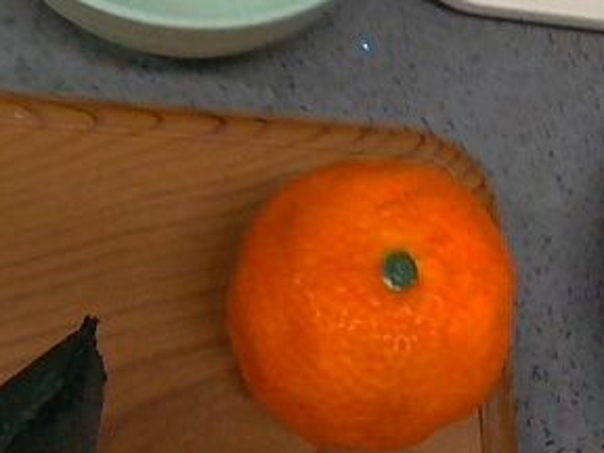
Width-wise, the orange at (372,307) comes in at 2.7 inches.
